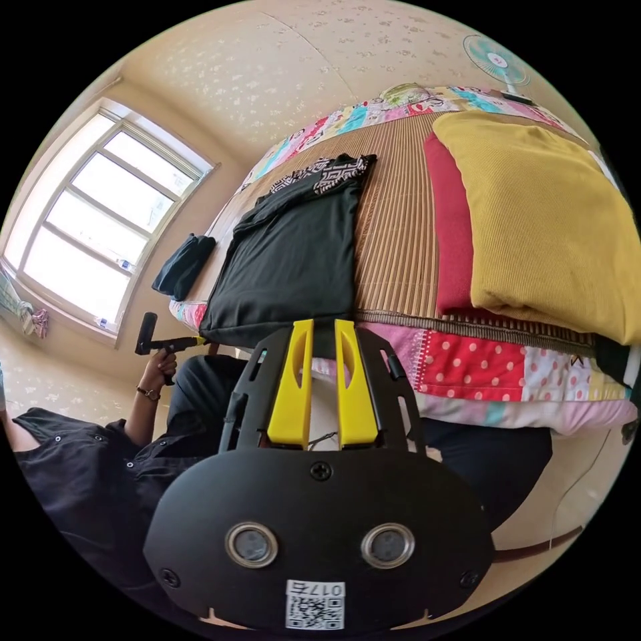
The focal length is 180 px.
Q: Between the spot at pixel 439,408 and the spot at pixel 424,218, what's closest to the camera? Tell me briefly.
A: The spot at pixel 439,408 is closest.
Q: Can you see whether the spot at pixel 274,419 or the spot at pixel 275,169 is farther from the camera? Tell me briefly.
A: The spot at pixel 275,169, by depth.
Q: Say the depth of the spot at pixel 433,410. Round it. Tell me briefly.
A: The camera is 18 cm from the spot at pixel 433,410.
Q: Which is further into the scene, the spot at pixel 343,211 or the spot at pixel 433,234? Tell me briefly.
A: The spot at pixel 343,211 is the more distant one.
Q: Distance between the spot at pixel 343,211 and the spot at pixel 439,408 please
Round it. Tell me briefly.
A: It's about 38 cm.
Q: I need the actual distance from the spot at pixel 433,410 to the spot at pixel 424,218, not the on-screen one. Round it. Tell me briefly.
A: Straight line: 28 cm.
